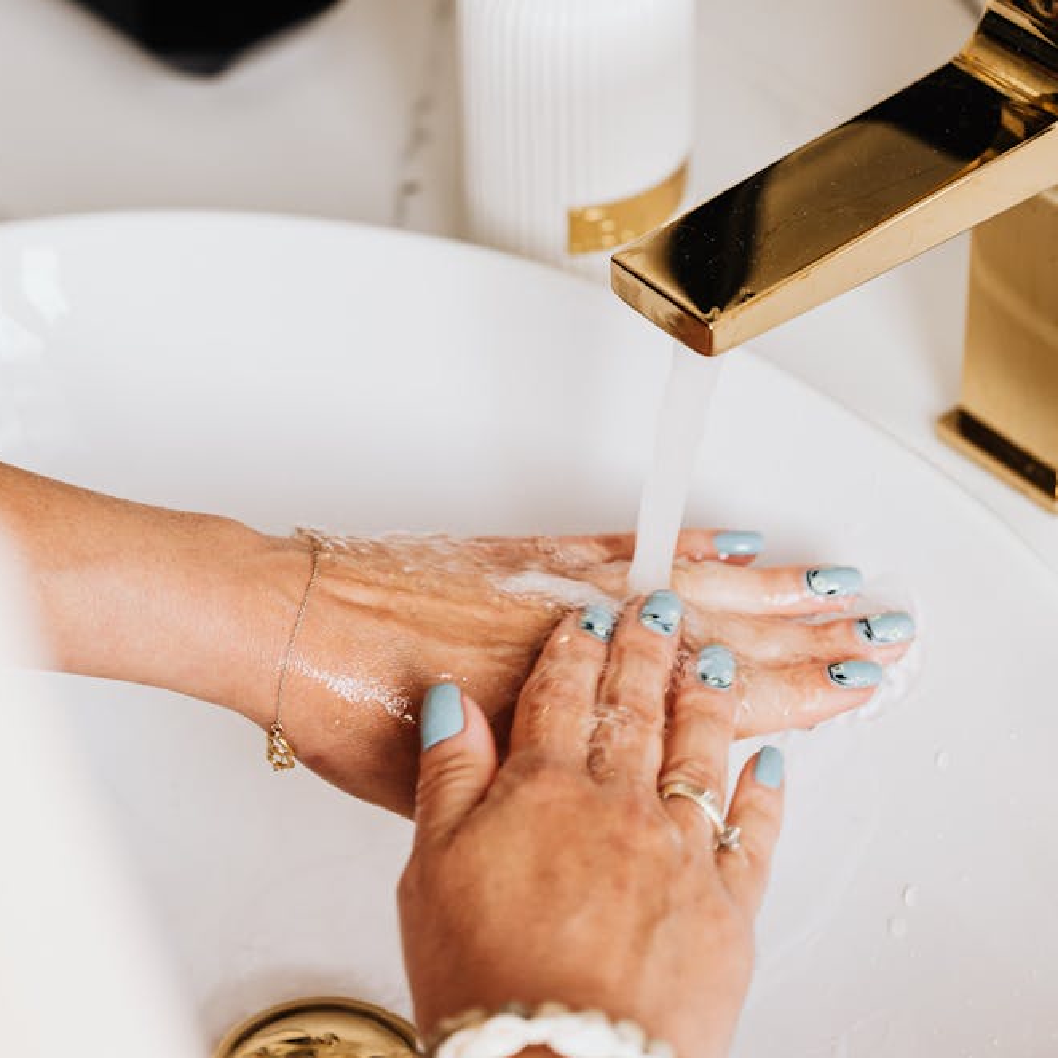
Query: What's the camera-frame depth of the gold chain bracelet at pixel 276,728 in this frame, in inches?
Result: 33 in
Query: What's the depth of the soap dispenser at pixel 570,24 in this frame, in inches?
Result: 35 in
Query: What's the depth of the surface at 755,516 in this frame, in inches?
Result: 35 in
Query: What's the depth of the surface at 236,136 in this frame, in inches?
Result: 41 in
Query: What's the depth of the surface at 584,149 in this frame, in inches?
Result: 36 in
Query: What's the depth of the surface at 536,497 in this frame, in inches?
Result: 36 in
